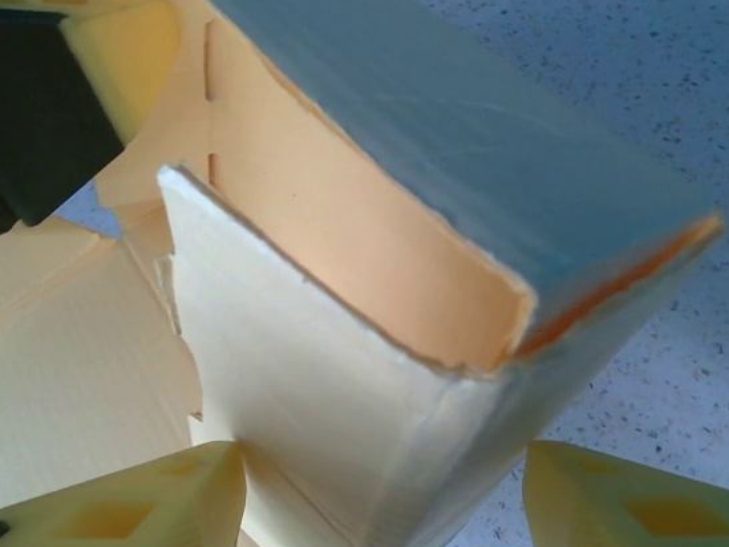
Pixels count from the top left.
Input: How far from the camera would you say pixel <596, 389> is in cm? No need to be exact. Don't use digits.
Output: Twenty-one centimetres.
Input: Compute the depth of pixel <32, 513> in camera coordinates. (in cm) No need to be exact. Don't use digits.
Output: Seven centimetres.
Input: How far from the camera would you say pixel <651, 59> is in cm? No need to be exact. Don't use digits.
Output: Twenty-three centimetres.
